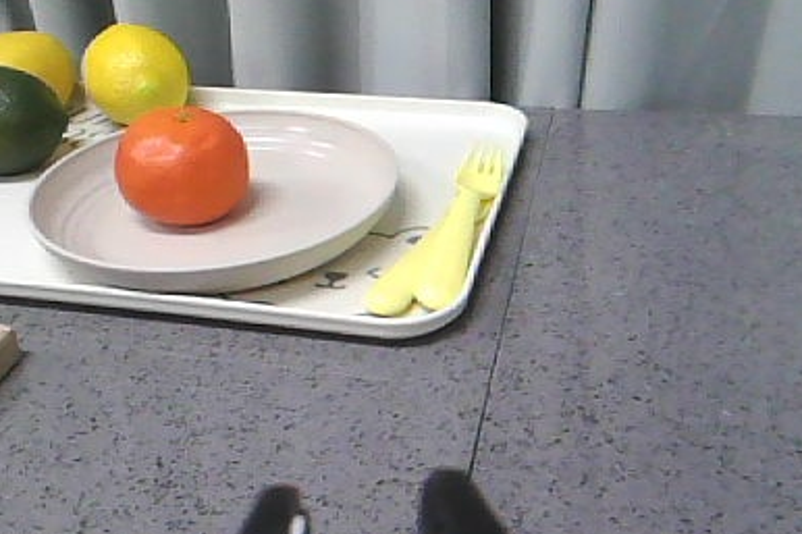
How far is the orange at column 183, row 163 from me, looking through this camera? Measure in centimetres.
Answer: about 52.1 centimeters
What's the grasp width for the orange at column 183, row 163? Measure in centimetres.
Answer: about 6.9 centimeters
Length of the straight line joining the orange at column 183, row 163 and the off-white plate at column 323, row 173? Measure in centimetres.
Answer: about 11.1 centimeters
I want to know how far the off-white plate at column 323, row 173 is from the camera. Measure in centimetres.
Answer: about 60.8 centimeters
